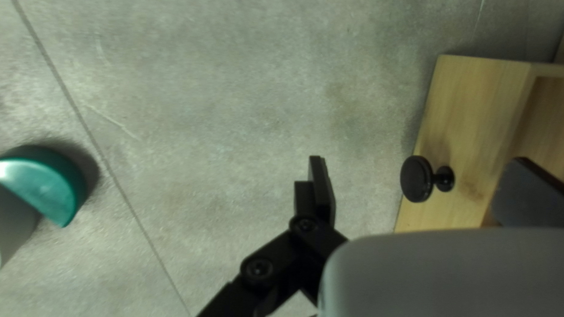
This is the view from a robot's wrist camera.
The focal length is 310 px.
farther from viewpoint pixel [249, 280] vs pixel [209, 100]: pixel [209, 100]
line length pixel [269, 292] to pixel [340, 40]: 6 in
farther from lens, pixel [269, 292] or pixel [340, 40]: pixel [340, 40]
pixel [246, 156] z-depth: 9 in
